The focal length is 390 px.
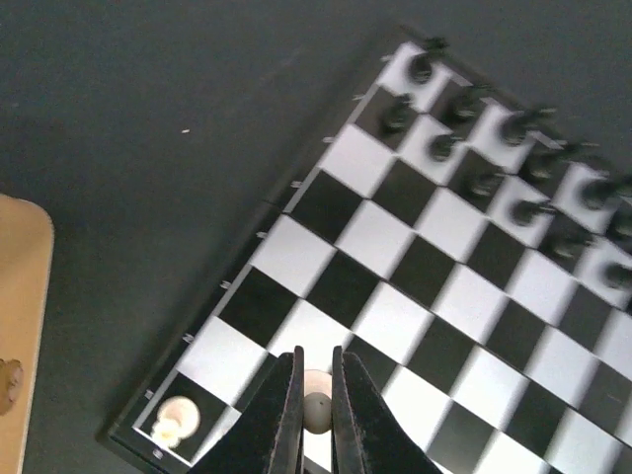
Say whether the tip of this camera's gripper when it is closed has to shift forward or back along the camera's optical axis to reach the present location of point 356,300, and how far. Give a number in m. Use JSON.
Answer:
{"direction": "forward", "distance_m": 0.108}

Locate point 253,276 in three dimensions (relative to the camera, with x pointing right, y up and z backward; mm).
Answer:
(-33, -19, -199)

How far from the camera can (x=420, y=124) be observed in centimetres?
22.2

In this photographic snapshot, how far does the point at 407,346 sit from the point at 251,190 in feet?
0.396

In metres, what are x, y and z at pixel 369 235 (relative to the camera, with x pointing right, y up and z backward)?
(0.028, 0.002, -0.209)

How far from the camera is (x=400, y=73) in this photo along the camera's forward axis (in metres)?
0.226

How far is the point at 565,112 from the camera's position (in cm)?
25.4

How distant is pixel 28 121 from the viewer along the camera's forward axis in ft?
0.695

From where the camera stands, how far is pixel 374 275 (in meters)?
0.207

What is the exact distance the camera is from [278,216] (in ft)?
0.674

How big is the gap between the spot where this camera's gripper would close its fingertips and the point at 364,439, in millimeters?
42

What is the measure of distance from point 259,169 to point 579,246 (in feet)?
0.624

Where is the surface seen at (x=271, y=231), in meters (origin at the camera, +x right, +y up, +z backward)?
(-0.024, 0.004, -0.204)

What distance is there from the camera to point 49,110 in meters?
0.214

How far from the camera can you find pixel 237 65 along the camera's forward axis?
231 millimetres

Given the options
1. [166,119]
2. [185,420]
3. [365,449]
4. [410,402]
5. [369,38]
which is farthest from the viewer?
[369,38]

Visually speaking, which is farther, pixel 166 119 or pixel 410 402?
pixel 166 119

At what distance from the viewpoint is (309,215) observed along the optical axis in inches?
8.16

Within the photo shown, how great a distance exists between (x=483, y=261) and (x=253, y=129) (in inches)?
5.94

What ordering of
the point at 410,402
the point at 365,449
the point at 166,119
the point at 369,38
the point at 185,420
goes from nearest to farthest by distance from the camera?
the point at 365,449
the point at 185,420
the point at 410,402
the point at 166,119
the point at 369,38

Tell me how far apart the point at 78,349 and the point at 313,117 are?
0.181 metres

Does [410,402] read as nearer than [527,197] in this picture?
Yes

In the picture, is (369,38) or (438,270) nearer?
(438,270)

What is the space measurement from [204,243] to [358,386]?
15.9cm

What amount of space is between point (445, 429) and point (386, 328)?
0.060m

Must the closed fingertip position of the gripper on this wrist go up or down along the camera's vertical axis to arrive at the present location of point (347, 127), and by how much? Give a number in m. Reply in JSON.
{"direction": "up", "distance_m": 0.096}

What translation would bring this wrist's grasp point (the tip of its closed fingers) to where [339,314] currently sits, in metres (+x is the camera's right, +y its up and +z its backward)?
(0.011, -0.006, -0.106)
